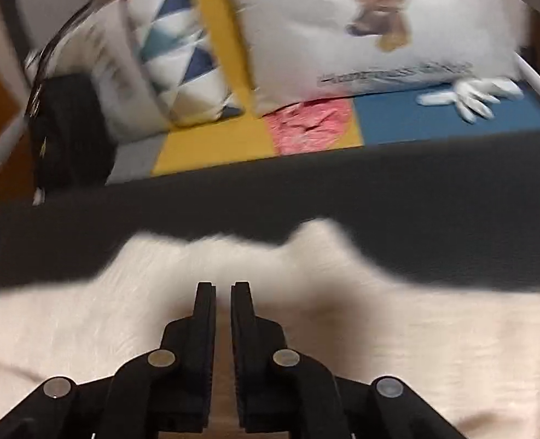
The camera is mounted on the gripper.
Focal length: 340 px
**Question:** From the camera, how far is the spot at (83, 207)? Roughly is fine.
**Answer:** From the lens, the spot at (83, 207) is about 24 cm away.

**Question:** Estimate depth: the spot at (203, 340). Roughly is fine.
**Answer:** The range from the camera to the spot at (203, 340) is 9 cm.

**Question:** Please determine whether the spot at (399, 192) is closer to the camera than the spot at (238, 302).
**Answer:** No.

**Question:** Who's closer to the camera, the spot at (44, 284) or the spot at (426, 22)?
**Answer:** Of the spot at (44, 284) and the spot at (426, 22), the lower depth value goes to the spot at (44, 284).

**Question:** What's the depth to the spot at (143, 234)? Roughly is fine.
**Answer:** Along the camera's viewing axis, the spot at (143, 234) is 19 cm out.

